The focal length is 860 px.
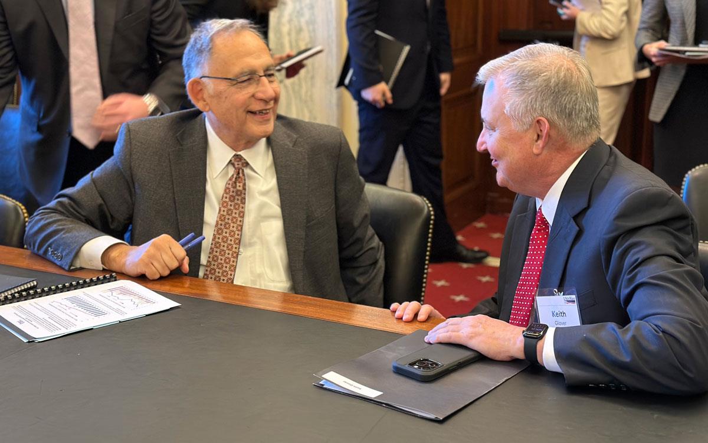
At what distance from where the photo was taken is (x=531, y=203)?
206 centimetres

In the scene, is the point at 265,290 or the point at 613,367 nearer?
the point at 613,367

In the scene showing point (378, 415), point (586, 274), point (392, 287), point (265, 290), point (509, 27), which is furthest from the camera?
point (509, 27)

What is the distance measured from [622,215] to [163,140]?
1.39 m

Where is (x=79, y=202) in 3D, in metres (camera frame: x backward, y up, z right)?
(-2.47, 0.05, -0.78)

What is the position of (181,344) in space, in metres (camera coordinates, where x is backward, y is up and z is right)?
(-1.74, -0.25, -0.35)

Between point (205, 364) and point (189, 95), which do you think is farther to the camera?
point (189, 95)

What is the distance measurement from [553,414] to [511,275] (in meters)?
0.68

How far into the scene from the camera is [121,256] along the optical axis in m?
2.23

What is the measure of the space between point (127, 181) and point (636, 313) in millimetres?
1525

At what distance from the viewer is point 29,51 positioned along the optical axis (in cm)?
304

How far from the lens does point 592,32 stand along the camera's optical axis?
14.4ft

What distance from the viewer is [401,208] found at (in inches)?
97.2

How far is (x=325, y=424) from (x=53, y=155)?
2.15 meters

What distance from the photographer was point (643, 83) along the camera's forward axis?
5508mm

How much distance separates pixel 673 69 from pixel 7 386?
11.3 feet

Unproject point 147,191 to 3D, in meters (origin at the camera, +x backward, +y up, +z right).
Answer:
(-2.47, 0.09, -0.59)

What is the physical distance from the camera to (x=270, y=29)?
196 inches

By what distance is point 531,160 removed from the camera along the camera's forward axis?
6.13 ft

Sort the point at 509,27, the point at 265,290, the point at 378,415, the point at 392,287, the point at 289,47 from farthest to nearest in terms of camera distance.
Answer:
the point at 509,27 > the point at 289,47 > the point at 392,287 > the point at 265,290 > the point at 378,415

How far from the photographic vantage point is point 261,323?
1845 mm

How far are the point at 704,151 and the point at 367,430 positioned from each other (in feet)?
10.6

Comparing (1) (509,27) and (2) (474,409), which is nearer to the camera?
(2) (474,409)
